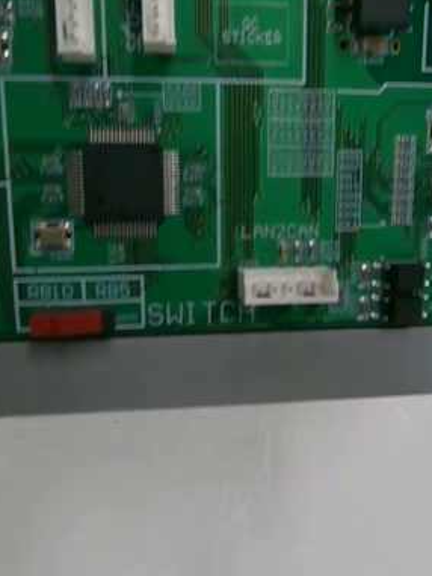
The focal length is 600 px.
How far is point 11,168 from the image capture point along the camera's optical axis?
74mm

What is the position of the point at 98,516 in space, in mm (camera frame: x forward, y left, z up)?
(231, 46, -90)

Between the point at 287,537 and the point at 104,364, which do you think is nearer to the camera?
the point at 104,364

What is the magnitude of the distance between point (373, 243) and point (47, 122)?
45mm

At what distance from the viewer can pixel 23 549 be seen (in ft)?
0.753

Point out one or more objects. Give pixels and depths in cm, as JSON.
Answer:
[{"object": "board", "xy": [233, 74], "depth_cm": 7.5}]

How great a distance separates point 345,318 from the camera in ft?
0.271

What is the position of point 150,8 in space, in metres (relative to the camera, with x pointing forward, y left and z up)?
(0.069, 0.008, 0.032)

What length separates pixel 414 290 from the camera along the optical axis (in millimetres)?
81

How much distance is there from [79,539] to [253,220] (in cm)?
19.6

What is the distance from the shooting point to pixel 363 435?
23.5 cm

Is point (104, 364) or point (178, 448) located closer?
point (104, 364)

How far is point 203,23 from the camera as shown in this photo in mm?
73

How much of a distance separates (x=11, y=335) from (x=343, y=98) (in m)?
0.053

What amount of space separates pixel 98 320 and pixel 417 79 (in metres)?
0.052

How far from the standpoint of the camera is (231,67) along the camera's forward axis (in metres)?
0.075

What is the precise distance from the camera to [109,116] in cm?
7.4
